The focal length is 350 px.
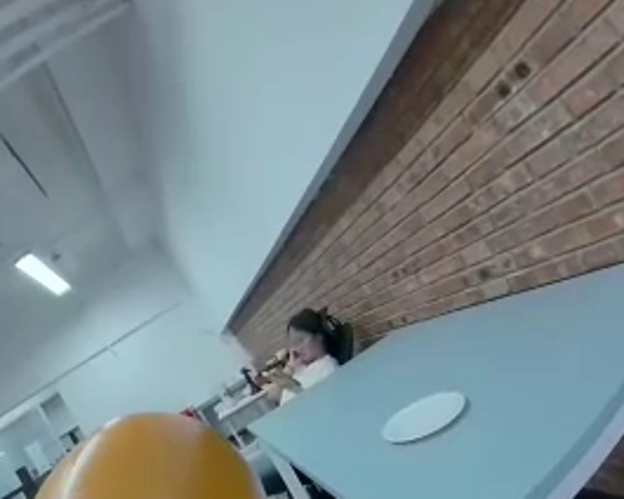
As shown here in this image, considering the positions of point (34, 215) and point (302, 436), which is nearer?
point (302, 436)

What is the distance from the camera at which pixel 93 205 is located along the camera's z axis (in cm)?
334.8

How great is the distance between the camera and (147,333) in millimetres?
4333

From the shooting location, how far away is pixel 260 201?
6.263 ft

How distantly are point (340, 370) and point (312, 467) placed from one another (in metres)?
0.834

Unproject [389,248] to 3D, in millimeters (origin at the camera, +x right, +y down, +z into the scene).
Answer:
(299, -10, 1525)

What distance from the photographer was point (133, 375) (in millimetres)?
4062

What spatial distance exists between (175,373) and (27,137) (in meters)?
3.322

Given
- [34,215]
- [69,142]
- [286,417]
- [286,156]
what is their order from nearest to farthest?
[286,417], [286,156], [34,215], [69,142]

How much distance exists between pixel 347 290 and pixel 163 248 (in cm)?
363.6

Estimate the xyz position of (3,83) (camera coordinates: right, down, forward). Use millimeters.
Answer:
(-1321, -957, 1355)

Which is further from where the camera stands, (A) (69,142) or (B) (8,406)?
(B) (8,406)

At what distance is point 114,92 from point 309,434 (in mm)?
2640

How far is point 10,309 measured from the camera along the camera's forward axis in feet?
12.035

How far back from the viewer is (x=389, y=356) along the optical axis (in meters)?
1.270

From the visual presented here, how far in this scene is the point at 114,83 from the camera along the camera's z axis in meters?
2.355

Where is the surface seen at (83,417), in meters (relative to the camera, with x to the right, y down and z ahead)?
(-2.889, 2.099, 3.622)

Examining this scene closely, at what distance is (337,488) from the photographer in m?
0.530

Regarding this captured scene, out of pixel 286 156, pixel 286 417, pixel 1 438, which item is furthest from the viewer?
pixel 1 438

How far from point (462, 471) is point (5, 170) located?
2.560 m

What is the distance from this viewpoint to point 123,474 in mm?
63

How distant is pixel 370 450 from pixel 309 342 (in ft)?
3.860

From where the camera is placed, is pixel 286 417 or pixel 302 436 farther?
pixel 286 417
